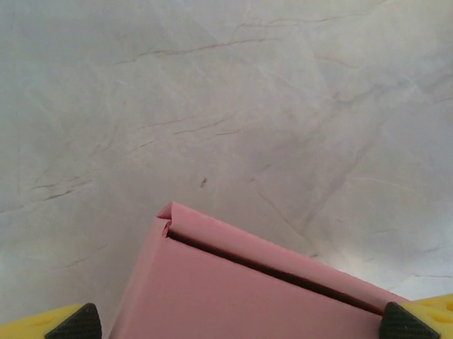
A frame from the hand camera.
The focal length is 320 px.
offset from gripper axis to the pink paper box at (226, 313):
Left: 0.1 inches / up: 0.5 inches.
